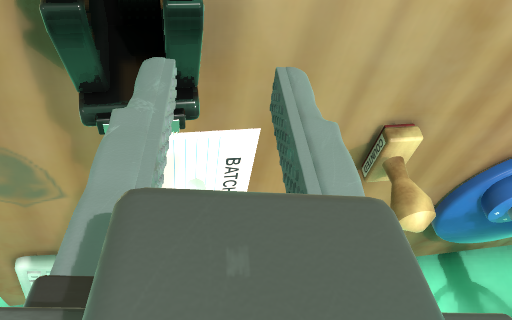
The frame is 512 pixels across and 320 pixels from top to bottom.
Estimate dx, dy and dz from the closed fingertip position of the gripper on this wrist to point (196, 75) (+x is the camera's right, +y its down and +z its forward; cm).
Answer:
(-1.5, -1.1, 4.1)

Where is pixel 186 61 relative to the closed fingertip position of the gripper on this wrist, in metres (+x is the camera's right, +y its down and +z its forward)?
(-0.018, -0.014, 0.027)

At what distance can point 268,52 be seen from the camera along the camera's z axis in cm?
27.8

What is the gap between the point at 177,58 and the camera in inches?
7.48

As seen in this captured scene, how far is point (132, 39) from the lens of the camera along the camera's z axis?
0.226 metres

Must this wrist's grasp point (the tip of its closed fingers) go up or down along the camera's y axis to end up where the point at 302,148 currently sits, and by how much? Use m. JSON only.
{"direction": "down", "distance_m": 0.024}

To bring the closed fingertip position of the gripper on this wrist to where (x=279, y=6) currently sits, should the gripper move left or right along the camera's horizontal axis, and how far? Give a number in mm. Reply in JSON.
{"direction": "right", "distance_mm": 24}

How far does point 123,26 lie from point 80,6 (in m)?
0.074

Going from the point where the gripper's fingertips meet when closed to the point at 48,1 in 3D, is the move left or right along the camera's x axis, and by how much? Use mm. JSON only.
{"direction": "left", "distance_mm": 58}

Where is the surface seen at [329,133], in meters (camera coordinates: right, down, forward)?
(0.020, -0.007, 0.127)

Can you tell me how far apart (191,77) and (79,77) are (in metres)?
0.047

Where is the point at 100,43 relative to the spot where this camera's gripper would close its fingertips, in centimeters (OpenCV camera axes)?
(-5.3, -2.1, 2.6)

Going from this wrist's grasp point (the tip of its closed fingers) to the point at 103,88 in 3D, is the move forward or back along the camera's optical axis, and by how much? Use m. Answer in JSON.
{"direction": "forward", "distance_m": 0.042}

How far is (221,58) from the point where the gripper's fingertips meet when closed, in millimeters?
114

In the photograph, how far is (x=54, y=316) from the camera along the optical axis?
61mm

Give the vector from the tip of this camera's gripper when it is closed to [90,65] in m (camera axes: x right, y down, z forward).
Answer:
(-0.055, -0.011, 0.020)

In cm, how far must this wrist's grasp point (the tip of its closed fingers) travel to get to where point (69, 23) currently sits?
5.7

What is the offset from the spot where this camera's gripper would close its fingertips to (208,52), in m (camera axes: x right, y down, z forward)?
(-0.016, -0.035, 0.104)

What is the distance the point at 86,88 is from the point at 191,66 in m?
0.049

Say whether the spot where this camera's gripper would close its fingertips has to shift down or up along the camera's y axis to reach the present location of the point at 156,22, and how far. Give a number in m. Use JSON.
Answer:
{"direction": "up", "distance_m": 0.041}
